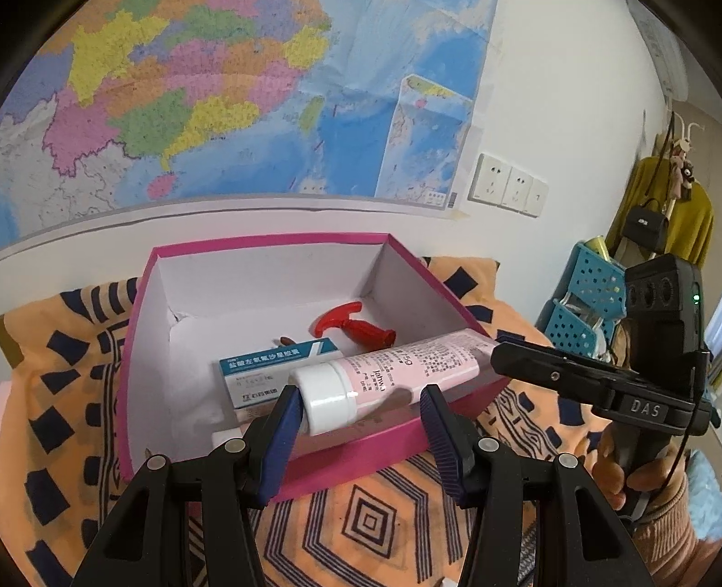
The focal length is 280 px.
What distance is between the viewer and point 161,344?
0.233 m

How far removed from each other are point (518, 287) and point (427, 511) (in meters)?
0.647

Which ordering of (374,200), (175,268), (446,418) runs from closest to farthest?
(446,418) < (175,268) < (374,200)

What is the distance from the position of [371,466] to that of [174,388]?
206 millimetres

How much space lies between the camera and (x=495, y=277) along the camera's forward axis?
1.749 ft

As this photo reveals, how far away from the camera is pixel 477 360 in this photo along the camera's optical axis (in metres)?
0.152

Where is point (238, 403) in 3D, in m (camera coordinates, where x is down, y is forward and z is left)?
(0.083, 0.190, 0.095)

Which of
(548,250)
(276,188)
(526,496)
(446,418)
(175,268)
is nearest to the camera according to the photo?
(526,496)

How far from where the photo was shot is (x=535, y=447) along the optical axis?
0.245 m

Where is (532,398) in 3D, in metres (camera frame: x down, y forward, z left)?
(0.140, 0.315, -0.237)

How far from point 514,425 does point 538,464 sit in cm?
27.2

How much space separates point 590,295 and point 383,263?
2.519 ft

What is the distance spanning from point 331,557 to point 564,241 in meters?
0.880

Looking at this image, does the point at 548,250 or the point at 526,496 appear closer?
the point at 526,496

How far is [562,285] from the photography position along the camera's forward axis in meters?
0.801

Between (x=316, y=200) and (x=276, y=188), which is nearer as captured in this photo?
(x=276, y=188)

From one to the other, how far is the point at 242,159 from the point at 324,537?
1.229 feet

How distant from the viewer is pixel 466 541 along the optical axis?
0.159 metres

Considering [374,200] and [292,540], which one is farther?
[374,200]

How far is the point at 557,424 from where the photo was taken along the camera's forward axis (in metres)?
0.278

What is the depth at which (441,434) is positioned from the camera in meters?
0.084

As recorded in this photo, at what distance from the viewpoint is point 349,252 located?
1.170ft

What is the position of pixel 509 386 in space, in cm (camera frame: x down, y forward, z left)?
(12.2, 32.5, -20.0)
